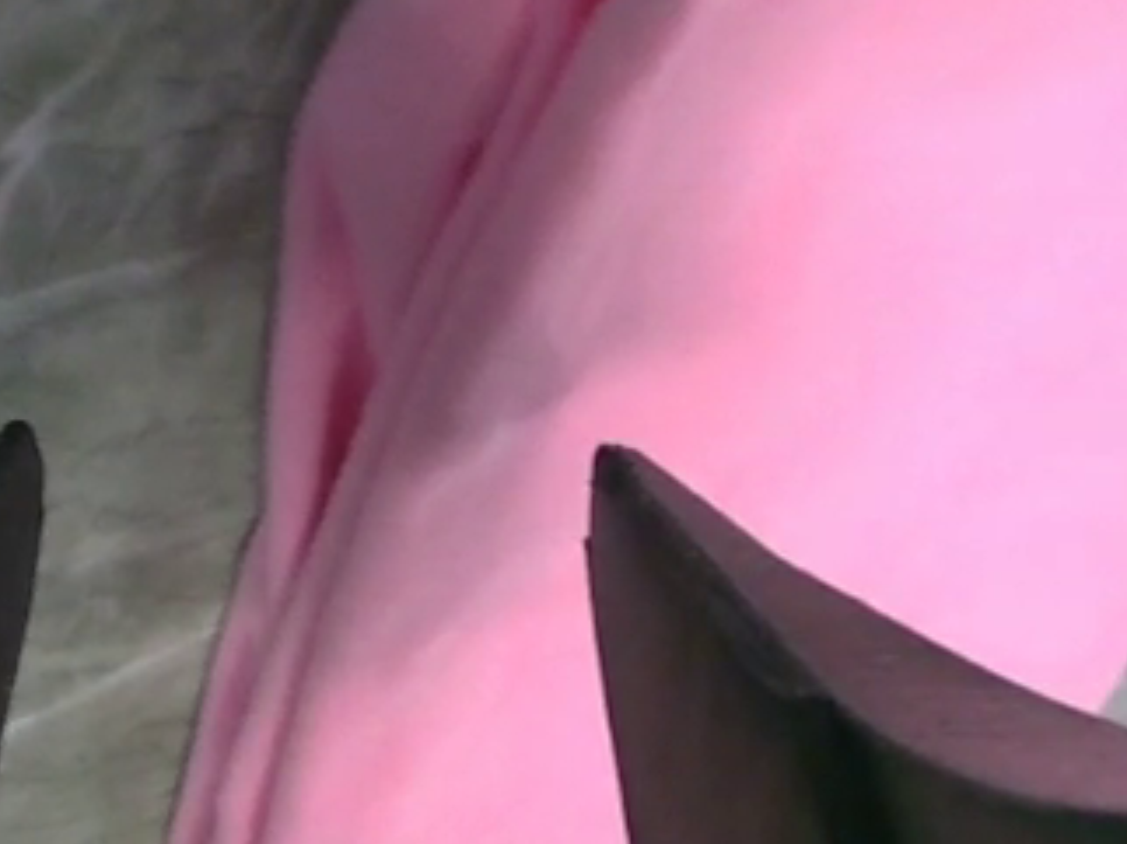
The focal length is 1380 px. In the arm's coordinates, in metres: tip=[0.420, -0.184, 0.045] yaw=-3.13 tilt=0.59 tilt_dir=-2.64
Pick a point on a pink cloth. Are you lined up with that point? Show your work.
Pink cloth: pixel (957, 183)
Going straight down, the gripper lands at: (192, 321)
Gap right in the image ≈ 0.092 m
Gap up in the image ≈ 0.012 m
Image right, in the arm's axes = (cos(yaw), sin(yaw)) = (cos(-3.13), sin(-3.13)) = (-1.000, -0.012)
Image up, in the arm's axes = (-sin(yaw), cos(yaw)) = (0.012, -1.000)
Move = gap right · image right + gap up · image up = 0.092 · (-1.000, -0.012) + 0.012 · (0.012, -1.000) = (-0.092, -0.013) m
Goal = tip + move = (0.420, -0.184) + (-0.092, -0.013) = (0.328, -0.197) m
Distance to move = √((-0.092)² + (-0.013)²) = 0.093 m
Lined up (within 0.02 m)? 0.093 ≥ 0.02, so no
